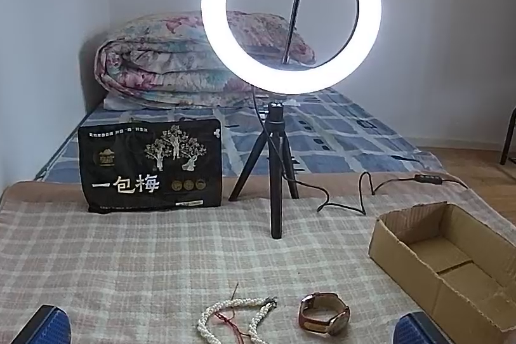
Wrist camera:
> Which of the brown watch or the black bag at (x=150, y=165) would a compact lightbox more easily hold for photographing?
The brown watch
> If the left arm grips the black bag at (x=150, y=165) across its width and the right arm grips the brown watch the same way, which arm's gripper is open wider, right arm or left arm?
Left arm
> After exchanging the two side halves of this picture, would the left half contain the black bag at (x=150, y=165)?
No
